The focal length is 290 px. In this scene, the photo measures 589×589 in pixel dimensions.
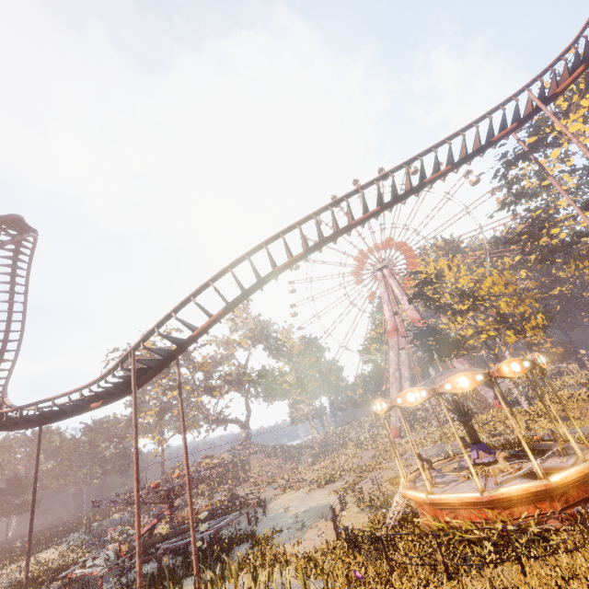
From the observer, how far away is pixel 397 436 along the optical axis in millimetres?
43750

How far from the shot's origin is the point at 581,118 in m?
31.7

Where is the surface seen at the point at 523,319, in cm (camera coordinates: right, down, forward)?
(2211, 245, 2847)

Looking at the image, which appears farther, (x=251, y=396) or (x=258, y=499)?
(x=251, y=396)

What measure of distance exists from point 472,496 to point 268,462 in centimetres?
4571

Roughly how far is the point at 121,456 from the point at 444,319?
8135 cm

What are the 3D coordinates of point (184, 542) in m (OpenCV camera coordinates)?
(-6.40, 14.42, 17.12)

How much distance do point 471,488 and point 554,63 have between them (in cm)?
2106

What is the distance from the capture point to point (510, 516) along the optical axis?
9742mm

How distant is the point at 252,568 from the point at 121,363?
35.5 ft

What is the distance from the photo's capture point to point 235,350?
64500 millimetres

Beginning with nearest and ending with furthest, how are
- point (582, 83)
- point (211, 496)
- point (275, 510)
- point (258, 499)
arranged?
point (275, 510), point (258, 499), point (582, 83), point (211, 496)

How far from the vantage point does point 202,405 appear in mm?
54938

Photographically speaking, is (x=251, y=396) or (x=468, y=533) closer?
(x=468, y=533)

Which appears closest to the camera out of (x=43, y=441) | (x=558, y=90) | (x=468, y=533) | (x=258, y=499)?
(x=468, y=533)

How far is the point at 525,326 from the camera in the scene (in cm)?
2930

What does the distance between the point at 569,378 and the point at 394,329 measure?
30014 mm

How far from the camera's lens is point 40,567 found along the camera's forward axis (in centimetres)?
2294

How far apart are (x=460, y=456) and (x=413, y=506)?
368 centimetres

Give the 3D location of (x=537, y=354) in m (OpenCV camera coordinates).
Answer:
(9.94, 2.47, 12.07)

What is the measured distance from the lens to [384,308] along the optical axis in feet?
167

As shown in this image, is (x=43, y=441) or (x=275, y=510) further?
(x=43, y=441)

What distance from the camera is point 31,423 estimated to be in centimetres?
1575
